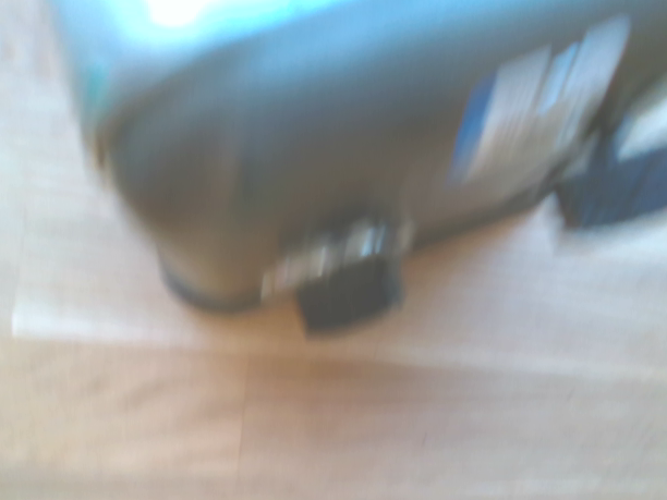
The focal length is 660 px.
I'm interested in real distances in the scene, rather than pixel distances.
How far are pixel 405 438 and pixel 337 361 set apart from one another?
0.05 meters

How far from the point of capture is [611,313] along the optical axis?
318 mm

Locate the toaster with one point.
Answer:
(341, 145)

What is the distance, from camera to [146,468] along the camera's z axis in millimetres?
293

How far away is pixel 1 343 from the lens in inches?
11.57

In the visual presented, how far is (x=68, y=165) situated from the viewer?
0.31 m

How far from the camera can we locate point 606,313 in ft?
1.04

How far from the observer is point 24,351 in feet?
0.96

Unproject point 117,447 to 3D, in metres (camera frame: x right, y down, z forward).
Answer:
(-0.096, 0.087, 0.293)

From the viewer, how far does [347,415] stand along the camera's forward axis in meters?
0.30

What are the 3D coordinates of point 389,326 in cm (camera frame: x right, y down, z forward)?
(2.6, 3.6, 30.9)

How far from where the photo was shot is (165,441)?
0.967 feet

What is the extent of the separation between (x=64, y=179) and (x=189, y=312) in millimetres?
84

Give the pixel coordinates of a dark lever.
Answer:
(350, 292)

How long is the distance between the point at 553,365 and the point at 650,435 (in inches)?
2.18

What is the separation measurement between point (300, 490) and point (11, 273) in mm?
162
